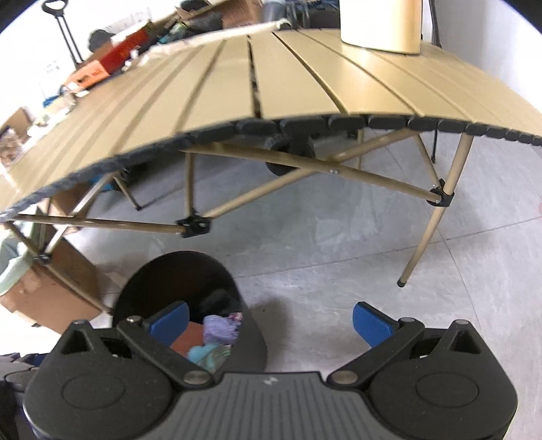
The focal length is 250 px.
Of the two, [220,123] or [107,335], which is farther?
[220,123]

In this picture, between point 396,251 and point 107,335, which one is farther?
point 396,251

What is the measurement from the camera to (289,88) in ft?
0.611

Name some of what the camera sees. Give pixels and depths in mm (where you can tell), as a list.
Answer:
- bin (252,333)
- tan container (380,24)
- tan slatted folding table (305,78): 201 mm

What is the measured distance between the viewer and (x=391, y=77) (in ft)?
0.649

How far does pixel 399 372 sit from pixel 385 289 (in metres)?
0.588

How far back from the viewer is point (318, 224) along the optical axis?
72.2 cm

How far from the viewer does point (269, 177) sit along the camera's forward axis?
0.870 meters

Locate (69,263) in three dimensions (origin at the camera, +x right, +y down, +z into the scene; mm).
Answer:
(-608, 58, 575)

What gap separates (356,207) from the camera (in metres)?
0.740

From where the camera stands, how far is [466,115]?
14.8 cm

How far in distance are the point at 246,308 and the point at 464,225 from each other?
74.7cm

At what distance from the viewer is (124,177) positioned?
77.7cm

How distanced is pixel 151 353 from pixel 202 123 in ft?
0.502

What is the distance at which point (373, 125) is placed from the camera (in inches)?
5.92

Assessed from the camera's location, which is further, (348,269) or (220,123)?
(348,269)

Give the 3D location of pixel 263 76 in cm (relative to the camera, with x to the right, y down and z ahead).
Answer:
(-0.9, -17.2, 21.7)

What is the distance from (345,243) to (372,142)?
42.9 cm
